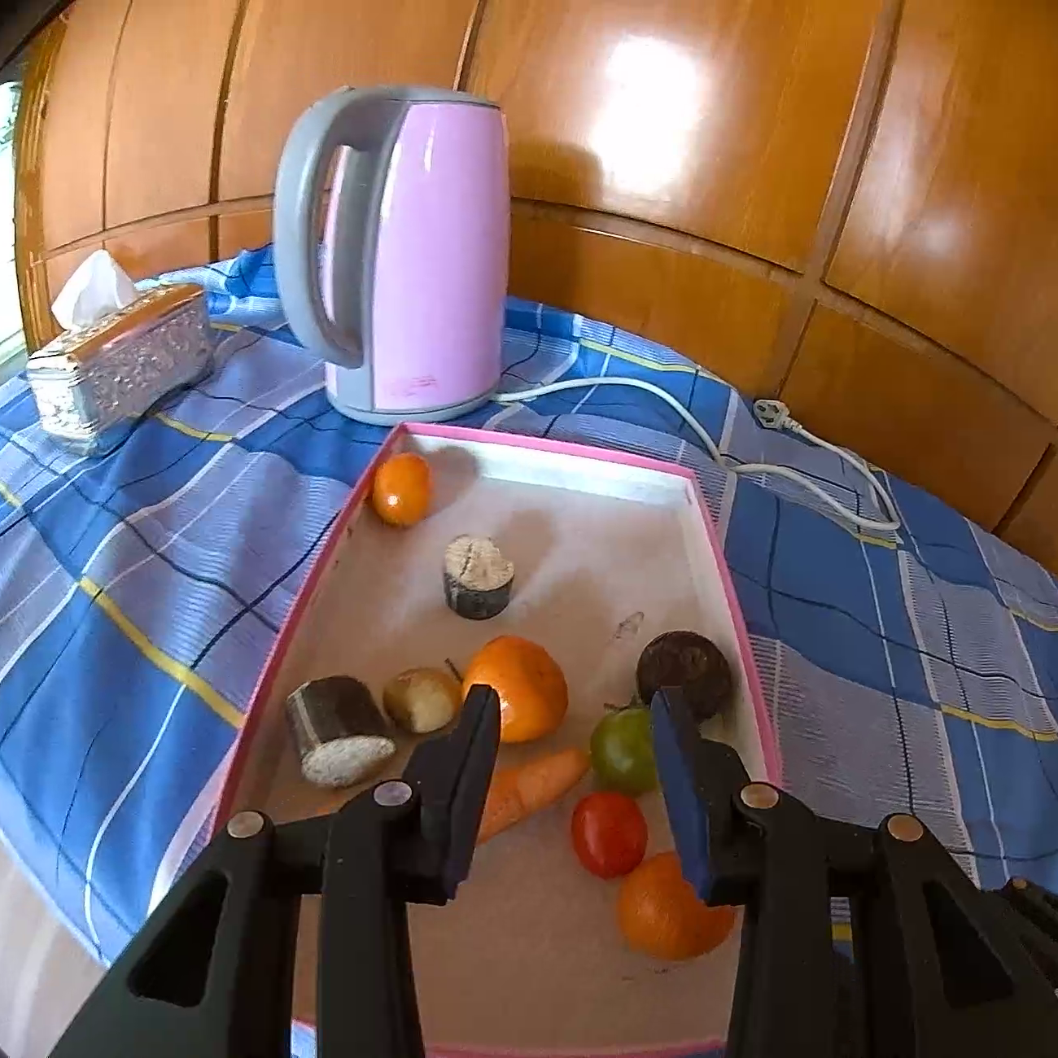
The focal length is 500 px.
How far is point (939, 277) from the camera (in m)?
0.34
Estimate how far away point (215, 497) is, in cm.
25.3
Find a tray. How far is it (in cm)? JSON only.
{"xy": [525, 968], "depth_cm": 12.4}
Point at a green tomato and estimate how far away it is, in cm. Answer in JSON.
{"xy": [619, 744], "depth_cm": 16.5}
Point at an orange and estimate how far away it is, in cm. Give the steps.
Position in the image: (529, 684)
Endpoints: (484, 646), (552, 732)
Apparent size = sqrt((552 - 484)^2 + (732 - 646)^2) = 110 px
Physical size: about 4.0 cm
Distance from the camera = focal length * physical size / apparent size = 500 * 4.0 / 110 = 18.2 cm
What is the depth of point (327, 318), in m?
0.25
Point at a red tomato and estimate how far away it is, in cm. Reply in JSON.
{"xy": [610, 835], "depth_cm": 14.6}
